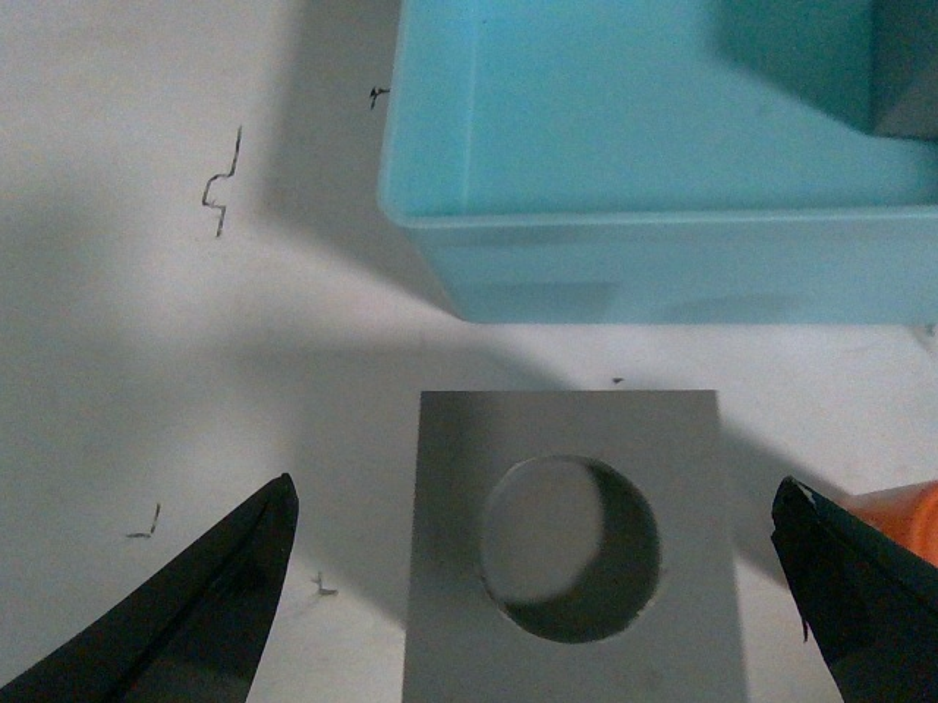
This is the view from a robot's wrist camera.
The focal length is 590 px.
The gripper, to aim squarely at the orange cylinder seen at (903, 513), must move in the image down.
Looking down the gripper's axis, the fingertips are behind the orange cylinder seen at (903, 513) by 4 cm.
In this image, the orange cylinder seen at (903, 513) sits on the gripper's right.
